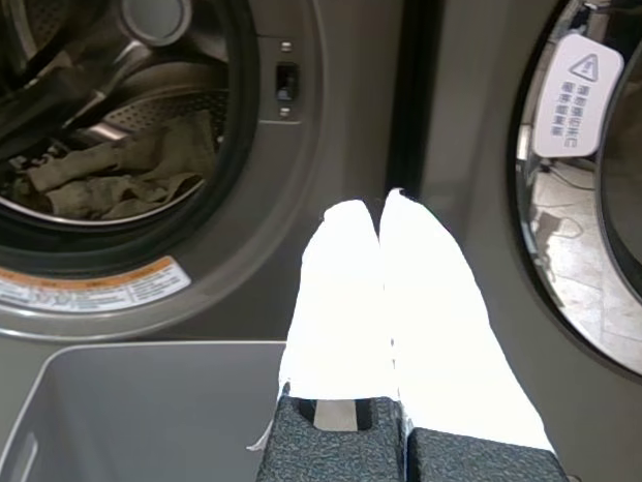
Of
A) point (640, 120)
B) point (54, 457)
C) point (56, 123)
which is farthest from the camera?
point (56, 123)

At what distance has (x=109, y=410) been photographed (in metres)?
0.740

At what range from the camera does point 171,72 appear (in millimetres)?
1121

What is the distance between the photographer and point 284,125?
0.637 meters

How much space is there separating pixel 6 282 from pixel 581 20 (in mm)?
624

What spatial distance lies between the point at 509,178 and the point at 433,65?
117mm

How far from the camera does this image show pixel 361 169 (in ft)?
2.067

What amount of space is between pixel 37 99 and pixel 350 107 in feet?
2.286

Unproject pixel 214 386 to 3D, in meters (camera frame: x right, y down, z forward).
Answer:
(-0.118, 0.160, 0.737)

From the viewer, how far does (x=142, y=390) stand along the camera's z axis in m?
0.732

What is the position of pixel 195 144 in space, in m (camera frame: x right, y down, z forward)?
(-0.166, -0.128, 0.888)

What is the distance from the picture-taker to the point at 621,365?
2.172 feet

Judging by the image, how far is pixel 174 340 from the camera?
2.375ft

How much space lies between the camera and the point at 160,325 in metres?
0.713

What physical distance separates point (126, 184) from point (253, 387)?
1.038 ft

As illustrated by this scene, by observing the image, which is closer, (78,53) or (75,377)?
(75,377)

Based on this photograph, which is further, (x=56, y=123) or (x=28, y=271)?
(x=56, y=123)

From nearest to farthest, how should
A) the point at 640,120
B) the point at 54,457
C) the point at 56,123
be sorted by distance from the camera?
the point at 640,120 < the point at 54,457 < the point at 56,123

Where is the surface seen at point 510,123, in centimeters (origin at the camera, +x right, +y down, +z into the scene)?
(15.7, -9.8, 55.9)

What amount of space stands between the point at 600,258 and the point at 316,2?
33.3 cm

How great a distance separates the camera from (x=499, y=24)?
520mm

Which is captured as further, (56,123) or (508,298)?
(56,123)

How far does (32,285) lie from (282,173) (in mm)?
311
